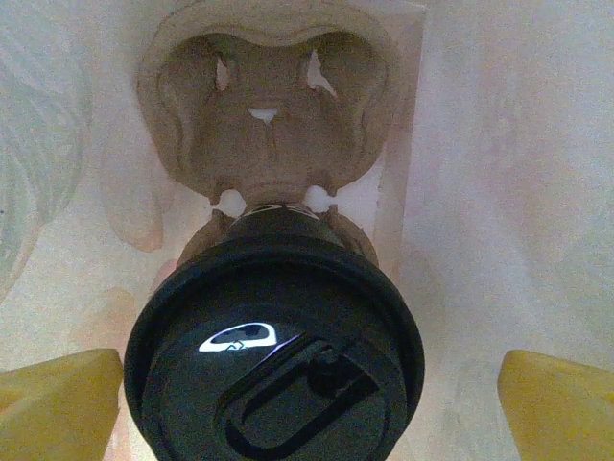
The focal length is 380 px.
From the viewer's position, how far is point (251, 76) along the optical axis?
137mm

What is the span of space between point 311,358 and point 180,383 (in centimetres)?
2.9

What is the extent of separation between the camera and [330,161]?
0.142 m

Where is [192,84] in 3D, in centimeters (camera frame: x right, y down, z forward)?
(-4.2, -5.0, 13.2)

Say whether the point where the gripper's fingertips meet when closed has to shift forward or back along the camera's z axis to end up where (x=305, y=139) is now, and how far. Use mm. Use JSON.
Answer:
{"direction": "forward", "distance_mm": 47}

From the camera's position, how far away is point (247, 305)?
0.077 meters

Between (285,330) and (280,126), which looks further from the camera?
(280,126)

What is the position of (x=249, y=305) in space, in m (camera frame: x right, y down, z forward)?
(-0.013, 0.016, 0.077)

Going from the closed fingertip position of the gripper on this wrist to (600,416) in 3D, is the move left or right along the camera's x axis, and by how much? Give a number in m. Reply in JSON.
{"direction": "right", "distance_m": 0.049}

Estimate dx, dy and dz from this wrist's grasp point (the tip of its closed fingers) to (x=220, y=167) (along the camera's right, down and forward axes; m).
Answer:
(-0.034, -0.057, 0.046)

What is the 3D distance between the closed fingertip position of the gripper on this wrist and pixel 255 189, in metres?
0.069

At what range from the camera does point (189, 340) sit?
0.078 metres

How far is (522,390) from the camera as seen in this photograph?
8.5cm

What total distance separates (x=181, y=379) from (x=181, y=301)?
17 millimetres

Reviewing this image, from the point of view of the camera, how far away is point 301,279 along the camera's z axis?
86 mm

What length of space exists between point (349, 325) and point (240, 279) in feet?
0.087

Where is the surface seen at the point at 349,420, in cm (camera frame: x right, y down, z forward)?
(0.9, 4.4, 8.4)

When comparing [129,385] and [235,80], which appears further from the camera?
[235,80]

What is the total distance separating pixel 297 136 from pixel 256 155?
17 mm

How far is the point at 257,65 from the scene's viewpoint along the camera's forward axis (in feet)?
0.444

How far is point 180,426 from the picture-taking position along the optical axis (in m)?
0.084

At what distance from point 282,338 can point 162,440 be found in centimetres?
3.9

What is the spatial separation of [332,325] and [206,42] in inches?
4.33

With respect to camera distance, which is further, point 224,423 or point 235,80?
point 235,80

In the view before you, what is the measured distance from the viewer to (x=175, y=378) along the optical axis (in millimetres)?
81
